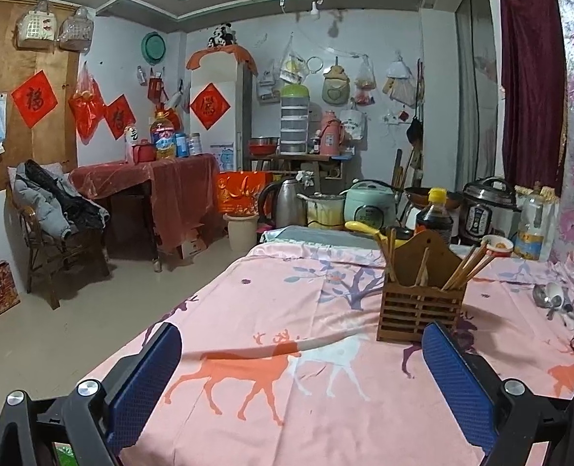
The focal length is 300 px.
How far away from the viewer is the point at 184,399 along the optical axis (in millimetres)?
363

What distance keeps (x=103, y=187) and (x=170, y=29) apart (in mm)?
2078

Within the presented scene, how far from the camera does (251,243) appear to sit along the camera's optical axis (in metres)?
2.34

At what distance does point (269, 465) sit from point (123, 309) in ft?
5.05

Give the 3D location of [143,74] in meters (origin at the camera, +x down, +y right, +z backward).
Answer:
(-1.622, -1.483, -2.507)

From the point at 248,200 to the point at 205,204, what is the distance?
0.35 metres

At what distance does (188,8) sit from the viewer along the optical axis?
2168mm

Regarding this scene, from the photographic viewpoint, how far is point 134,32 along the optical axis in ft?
7.26

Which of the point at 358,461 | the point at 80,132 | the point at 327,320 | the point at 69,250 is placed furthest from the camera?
the point at 80,132

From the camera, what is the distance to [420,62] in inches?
85.00

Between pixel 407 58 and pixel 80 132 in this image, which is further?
pixel 407 58

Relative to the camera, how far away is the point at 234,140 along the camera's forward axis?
101.29 inches

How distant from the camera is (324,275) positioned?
29.87 inches

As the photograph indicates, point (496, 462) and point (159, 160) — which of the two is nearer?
point (496, 462)

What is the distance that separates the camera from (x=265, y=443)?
0.30 m

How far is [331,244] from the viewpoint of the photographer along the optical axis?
99.8cm

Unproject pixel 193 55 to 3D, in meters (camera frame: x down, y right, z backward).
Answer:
(-1.727, -0.930, -2.452)

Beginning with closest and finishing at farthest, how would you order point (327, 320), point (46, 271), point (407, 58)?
point (327, 320) < point (46, 271) < point (407, 58)

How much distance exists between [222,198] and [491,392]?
2.38m

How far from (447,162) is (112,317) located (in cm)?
266.5

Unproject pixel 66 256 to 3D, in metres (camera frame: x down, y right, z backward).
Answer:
(0.159, -1.616, -1.756)

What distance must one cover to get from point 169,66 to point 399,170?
8.734 feet

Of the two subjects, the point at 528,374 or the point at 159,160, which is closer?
the point at 528,374
